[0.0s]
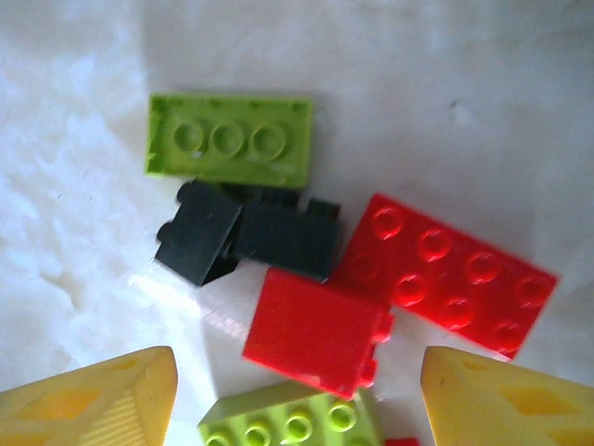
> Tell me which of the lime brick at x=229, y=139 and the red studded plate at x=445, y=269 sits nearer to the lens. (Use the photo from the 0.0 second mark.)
the red studded plate
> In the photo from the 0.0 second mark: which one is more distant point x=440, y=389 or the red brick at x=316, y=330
the red brick at x=316, y=330
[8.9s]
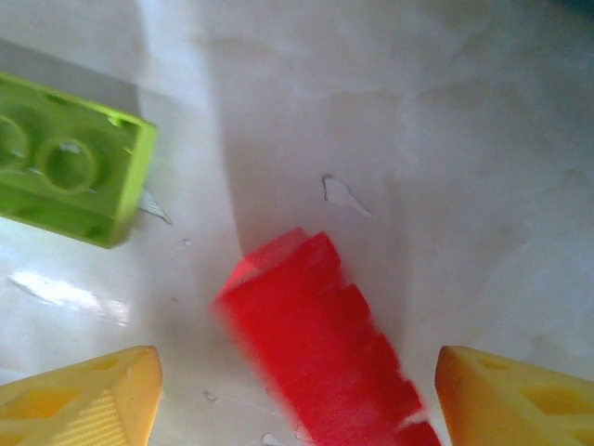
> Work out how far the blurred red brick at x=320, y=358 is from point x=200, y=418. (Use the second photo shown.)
6 centimetres
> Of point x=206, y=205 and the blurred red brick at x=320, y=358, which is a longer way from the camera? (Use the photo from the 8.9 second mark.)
point x=206, y=205
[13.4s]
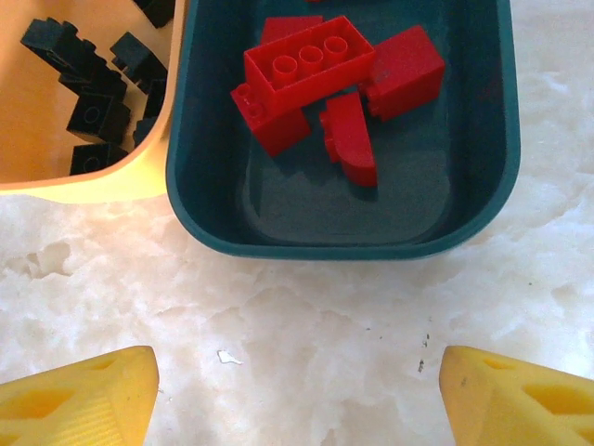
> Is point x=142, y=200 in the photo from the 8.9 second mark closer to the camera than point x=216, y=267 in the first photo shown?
yes
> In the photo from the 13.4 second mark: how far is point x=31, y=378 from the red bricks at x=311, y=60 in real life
18 centimetres
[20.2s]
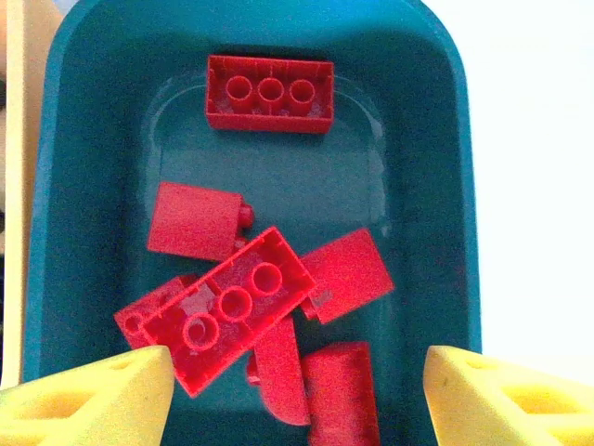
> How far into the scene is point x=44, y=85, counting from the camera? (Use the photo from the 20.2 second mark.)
13 centimetres
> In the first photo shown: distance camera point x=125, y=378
7 centimetres
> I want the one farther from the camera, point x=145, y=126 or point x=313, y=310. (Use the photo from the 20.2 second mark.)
point x=145, y=126
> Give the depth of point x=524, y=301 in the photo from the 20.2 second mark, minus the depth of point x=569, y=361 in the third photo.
3 centimetres
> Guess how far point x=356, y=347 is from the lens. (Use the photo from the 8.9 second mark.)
7 centimetres
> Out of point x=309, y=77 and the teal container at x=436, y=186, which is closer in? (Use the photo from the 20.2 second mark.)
the teal container at x=436, y=186
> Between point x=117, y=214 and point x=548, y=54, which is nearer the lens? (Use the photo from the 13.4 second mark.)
point x=548, y=54
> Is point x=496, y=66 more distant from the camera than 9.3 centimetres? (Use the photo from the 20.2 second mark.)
yes
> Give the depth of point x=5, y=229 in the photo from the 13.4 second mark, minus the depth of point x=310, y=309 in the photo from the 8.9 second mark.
22 centimetres
